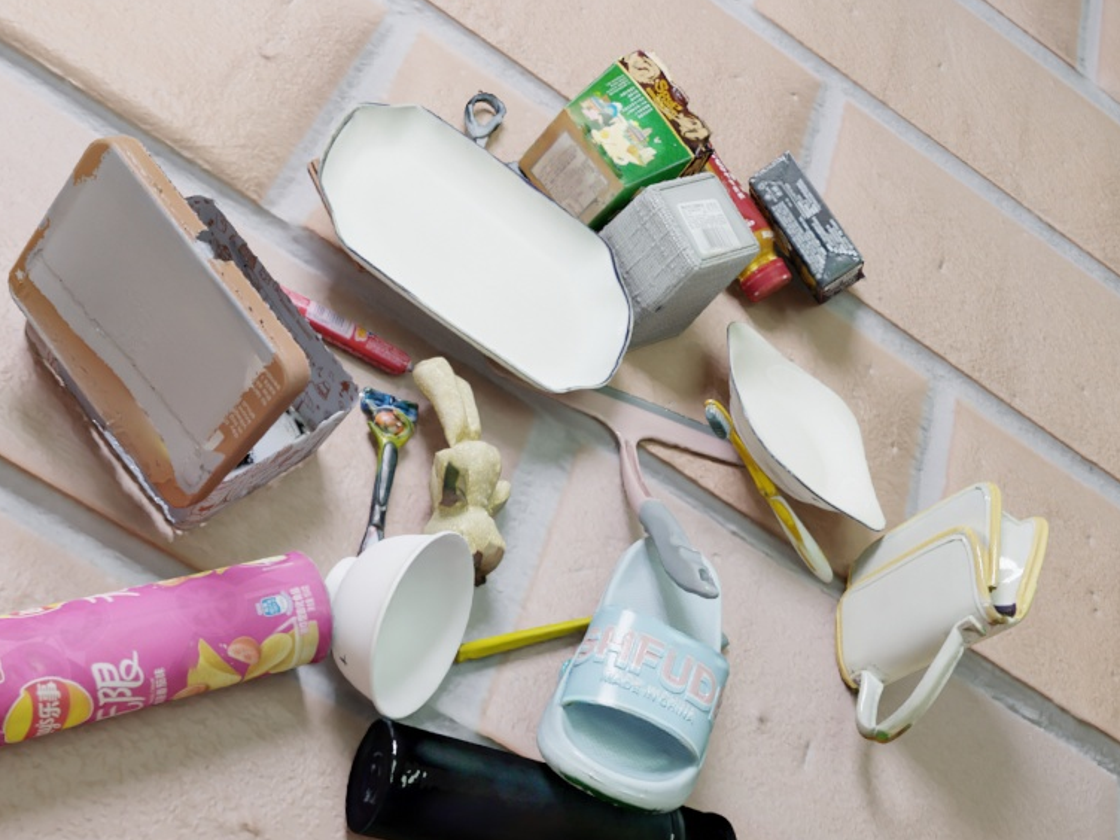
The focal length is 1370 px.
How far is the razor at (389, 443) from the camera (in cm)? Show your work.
Opposite edges: (370, 387), (369, 548)
Actual size parallel to the image plane: about 10.7 cm
Size in pixels = sqrt((370 - 369)^2 + (548 - 387)^2) = 161 px
Distance from the camera = focal length * actual size / size in pixels = 1370 * 10.7 / 161 = 91.0 cm
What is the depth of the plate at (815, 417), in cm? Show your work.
Opposite edges: (726, 341), (886, 527)
Actual size parallel to the image plane: about 19.3 cm
Size in pixels = sqrt((886 - 726)^2 + (527 - 341)^2) = 245 px
Distance from the camera = focal length * actual size / size in pixels = 1370 * 19.3 / 245 = 107.9 cm
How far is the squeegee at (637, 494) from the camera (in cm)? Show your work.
Opposite edges: (580, 390), (717, 596)
Actual size parallel to the image plane: about 17.4 cm
Size in pixels = sqrt((717 - 580)^2 + (596 - 390)^2) = 247 px
Distance from the camera = focal length * actual size / size in pixels = 1370 * 17.4 / 247 = 96.5 cm
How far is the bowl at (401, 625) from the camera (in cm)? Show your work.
Opposite edges: (401, 535), (401, 718)
Actual size parallel to the image plane: about 11.2 cm
Size in pixels = 718 - 535 = 183 px
Distance from the camera = focal length * actual size / size in pixels = 1370 * 11.2 / 183 = 83.8 cm
